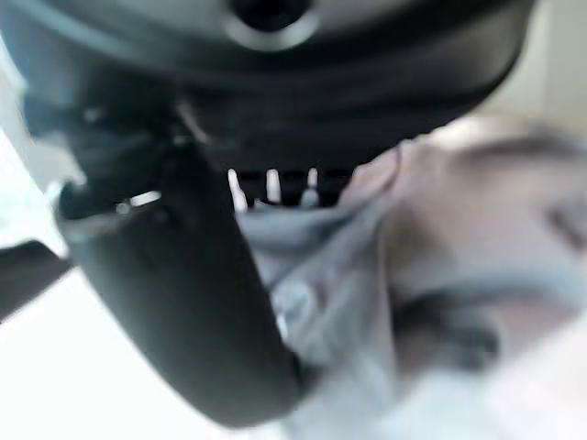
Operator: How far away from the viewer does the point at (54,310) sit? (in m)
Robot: Looks like 0.251m.
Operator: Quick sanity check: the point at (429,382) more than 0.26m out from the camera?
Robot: no
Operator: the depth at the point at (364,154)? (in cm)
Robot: The depth is 6.7cm.
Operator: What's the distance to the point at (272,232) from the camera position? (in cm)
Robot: Its depth is about 12.3cm.
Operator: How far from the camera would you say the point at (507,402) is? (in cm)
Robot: It's roughly 9.9cm from the lens.
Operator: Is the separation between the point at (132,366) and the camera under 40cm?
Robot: yes
